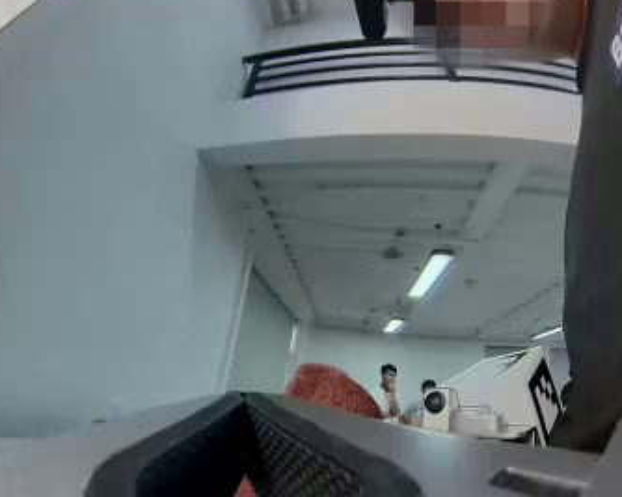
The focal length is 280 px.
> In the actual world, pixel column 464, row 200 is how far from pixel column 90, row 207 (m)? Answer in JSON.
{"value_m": 2.602}
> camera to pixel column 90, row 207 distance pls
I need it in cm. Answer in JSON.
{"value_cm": 88.8}
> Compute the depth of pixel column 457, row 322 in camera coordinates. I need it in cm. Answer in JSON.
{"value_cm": 494.8}
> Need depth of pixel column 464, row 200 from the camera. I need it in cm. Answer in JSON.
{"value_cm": 232.3}
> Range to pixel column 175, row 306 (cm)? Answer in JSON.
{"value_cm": 148.3}
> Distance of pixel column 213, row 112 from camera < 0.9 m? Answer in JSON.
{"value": false}
